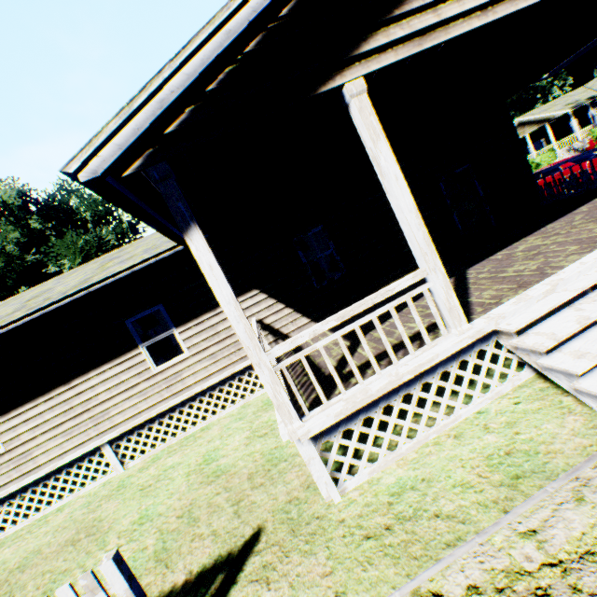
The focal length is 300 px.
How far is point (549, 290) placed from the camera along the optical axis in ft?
13.0

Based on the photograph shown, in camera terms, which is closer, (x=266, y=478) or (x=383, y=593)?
(x=383, y=593)

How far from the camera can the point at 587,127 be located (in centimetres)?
3200

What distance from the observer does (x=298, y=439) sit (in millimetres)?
3707

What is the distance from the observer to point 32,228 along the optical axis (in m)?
35.3

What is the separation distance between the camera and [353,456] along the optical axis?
435cm

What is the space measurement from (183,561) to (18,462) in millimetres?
6676

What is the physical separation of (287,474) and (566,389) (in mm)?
3875

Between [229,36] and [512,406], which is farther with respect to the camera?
[512,406]

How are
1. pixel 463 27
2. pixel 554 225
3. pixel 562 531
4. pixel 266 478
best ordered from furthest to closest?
pixel 554 225 > pixel 266 478 > pixel 463 27 > pixel 562 531

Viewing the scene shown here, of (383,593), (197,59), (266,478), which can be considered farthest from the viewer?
(266,478)

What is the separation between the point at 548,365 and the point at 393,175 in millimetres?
2824

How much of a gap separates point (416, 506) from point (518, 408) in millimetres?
1831

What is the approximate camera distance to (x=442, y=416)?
401cm

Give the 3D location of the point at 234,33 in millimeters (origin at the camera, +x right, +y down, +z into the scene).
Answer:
(-608, -2525, 2840)

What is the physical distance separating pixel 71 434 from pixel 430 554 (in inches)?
347

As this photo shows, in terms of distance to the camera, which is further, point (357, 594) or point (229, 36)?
point (229, 36)

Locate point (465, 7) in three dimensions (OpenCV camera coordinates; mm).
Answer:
(2102, -3668, 3768)

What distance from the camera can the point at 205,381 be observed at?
8.27 m

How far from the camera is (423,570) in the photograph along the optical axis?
2596 millimetres

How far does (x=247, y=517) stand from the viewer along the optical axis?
4.21 m

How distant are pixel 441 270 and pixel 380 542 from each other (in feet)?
10.2

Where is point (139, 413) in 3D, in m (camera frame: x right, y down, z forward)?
(-4.27, 3.10, 8.02)
